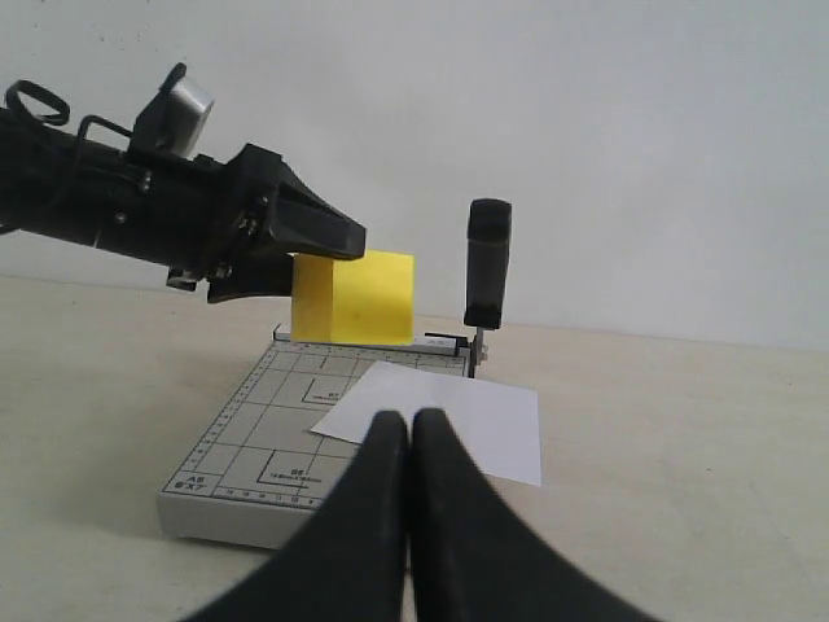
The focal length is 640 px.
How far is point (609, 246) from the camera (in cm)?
65.6
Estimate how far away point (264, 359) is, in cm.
54.3
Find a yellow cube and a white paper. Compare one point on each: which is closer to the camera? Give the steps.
Yellow cube: pixel (355, 301), depth: about 35.7 cm
White paper: pixel (494, 417), depth: about 47.0 cm
Depths: 35.7 < 47.0
Closer to the camera: yellow cube
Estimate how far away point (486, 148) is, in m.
0.639
